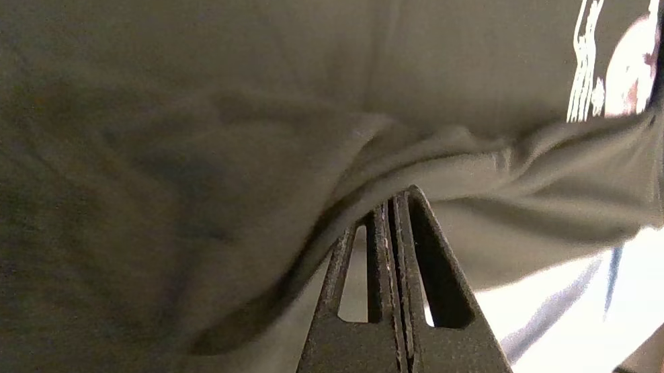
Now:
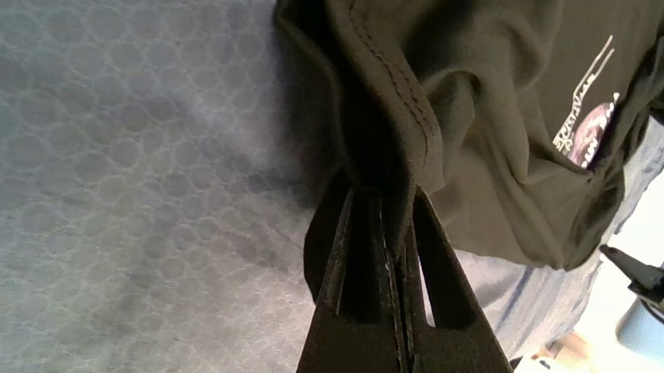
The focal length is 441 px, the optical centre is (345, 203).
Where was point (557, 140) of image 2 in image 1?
[574, 105]
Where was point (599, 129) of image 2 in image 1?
[646, 54]
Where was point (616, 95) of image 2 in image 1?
[655, 3]
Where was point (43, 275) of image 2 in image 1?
out of view
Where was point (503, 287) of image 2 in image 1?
[583, 284]
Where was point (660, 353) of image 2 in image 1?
out of view
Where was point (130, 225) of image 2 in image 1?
out of view
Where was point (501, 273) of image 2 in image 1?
[571, 273]
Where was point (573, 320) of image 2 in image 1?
out of view
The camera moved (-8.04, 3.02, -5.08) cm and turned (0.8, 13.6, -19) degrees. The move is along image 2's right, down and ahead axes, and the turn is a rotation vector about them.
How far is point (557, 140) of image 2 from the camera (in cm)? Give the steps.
Same point in image 1: (574, 105)
Lens distortion: small
Corrected for the turn = (574, 105) rotated by (-0.8, -13.6, 19) degrees = (471, 176)
Parallax in x = 471 - 557 = -86 px
Pixels from centre = 471 - 345 = 126 px
Depth = (focal length * move right - pixels from centre * move ahead) / parallax = (441 * (-8.04) - 126 * (-5.08)) / (-86) = (-3545.64 - (-640.08)) / (-86) = -2905.56 / (-86) = 33.8 cm
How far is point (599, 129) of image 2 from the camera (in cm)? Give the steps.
Same point in image 1: (646, 54)
Lens distortion: small
Corrected for the turn = (646, 54) rotated by (-0.8, -13.6, 19) degrees = (538, 155)
Parallax in x = 538 - 599 = -61 px
Pixels from centre = 538 - 345 = 193 px
Depth = (focal length * move right - pixels from centre * move ahead) / parallax = (441 * (-8.04) - 193 * (-5.08)) / (-61) = (-3545.64 - (-980.44)) / (-61) = -2565.2 / (-61) = 42.1 cm
